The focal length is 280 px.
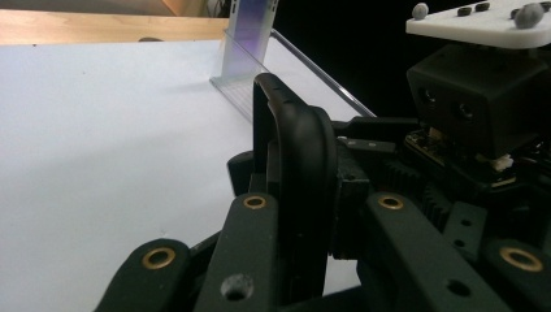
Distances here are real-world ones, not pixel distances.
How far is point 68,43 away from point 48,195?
237 mm

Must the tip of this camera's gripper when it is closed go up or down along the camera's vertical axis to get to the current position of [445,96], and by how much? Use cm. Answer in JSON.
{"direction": "up", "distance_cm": 2.5}

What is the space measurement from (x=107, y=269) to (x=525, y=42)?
24.0 cm

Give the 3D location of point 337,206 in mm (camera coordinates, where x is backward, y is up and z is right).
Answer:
(-79, -14, 17)

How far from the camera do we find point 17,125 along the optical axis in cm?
22.8

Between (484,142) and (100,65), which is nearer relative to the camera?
(484,142)

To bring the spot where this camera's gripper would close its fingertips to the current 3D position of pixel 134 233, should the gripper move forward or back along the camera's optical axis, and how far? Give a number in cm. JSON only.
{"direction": "forward", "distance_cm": 10.1}

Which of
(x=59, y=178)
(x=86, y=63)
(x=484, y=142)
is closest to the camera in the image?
(x=484, y=142)

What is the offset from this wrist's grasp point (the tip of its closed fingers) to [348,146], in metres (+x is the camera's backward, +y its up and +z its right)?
(-0.031, 0.007, 0.027)

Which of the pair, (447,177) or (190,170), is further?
(190,170)

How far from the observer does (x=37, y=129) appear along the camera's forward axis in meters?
0.233

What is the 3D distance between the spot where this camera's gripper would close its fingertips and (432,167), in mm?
57

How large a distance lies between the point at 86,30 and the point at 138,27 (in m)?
0.075

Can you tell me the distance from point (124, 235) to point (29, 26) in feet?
1.008

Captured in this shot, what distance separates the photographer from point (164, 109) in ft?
1.019

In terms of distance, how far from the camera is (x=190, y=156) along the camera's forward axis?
283 millimetres

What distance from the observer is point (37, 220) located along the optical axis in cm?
19.1

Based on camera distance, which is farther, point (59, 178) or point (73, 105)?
point (73, 105)

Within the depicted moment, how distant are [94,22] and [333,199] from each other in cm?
45.7

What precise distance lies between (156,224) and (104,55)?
0.736 ft

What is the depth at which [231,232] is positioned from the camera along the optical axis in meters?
0.064

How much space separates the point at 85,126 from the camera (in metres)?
0.254

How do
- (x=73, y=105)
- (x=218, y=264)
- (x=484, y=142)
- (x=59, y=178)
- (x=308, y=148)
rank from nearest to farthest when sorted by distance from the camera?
(x=218, y=264) < (x=308, y=148) < (x=484, y=142) < (x=59, y=178) < (x=73, y=105)

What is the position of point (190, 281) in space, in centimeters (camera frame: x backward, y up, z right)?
(-6.2, -2.8, -1.9)

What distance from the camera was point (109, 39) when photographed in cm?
38.1

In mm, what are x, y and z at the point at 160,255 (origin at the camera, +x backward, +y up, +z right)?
(-62, -22, -25)

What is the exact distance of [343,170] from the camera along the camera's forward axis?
3.21 inches
